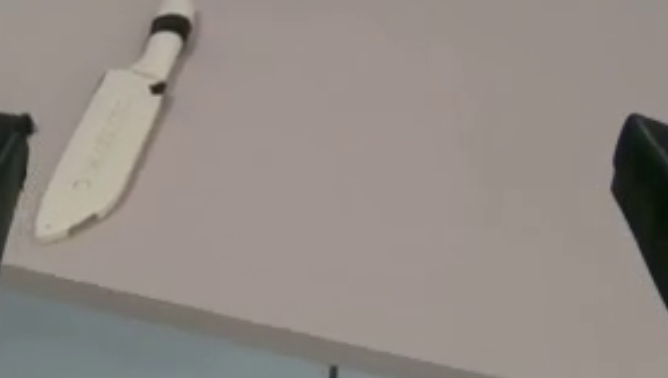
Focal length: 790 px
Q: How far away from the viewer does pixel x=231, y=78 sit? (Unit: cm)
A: It's 52.5 cm away.
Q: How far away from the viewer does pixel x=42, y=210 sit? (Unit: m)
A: Estimated at 0.397 m.
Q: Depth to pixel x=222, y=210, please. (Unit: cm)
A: 42.3 cm.
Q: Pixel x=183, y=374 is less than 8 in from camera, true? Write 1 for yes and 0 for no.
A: 0
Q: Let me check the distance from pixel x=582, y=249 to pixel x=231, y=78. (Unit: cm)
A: approx 24.6 cm
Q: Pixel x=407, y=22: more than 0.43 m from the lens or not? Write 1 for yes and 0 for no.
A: 1
